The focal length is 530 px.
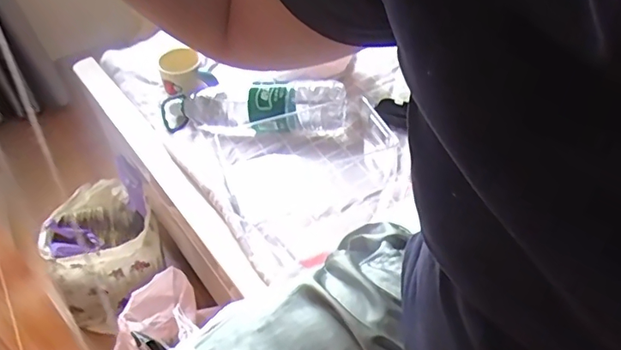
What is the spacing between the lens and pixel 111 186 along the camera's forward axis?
123.8 cm

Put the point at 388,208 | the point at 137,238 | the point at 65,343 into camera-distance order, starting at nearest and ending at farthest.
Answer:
the point at 388,208 → the point at 137,238 → the point at 65,343

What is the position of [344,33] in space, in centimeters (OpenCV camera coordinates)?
(2.4, -10.2, 38.6)

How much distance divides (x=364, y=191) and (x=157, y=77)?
53.7cm

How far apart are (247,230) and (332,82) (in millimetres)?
337

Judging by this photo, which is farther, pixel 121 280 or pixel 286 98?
pixel 121 280

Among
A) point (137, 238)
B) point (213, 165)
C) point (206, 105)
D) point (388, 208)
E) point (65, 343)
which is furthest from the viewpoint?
point (65, 343)

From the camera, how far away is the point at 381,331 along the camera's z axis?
1.464 feet

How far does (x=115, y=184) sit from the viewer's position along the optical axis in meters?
1.249

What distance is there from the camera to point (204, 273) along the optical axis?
1256 mm

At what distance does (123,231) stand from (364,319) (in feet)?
2.815

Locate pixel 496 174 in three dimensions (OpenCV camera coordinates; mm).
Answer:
(92, 0, 264)

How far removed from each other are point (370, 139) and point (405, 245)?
40.6 centimetres

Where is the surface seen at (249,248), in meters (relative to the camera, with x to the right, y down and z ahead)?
(-0.085, 0.102, 0.742)

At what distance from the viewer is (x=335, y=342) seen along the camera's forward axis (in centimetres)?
45.0

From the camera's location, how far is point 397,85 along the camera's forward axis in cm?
101.2

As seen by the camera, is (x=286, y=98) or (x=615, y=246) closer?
(x=615, y=246)

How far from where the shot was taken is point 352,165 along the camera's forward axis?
0.882m

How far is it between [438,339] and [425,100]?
7.36 inches

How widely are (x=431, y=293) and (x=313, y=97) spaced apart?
624 mm

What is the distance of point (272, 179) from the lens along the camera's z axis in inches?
33.57

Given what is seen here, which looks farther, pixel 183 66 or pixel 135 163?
pixel 135 163

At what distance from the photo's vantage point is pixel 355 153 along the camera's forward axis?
90.8 centimetres
